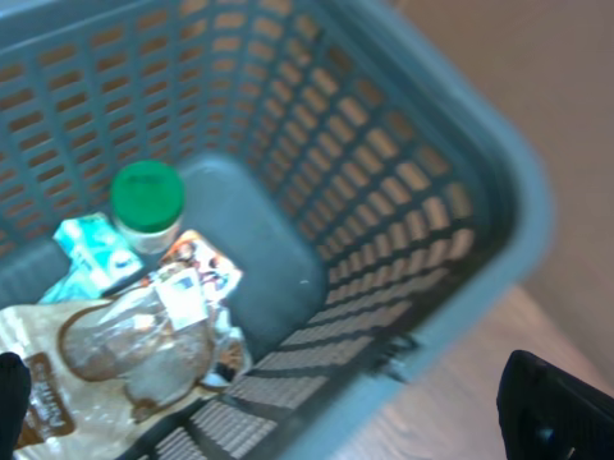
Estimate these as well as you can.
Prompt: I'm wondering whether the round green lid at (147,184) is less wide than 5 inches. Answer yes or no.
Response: yes

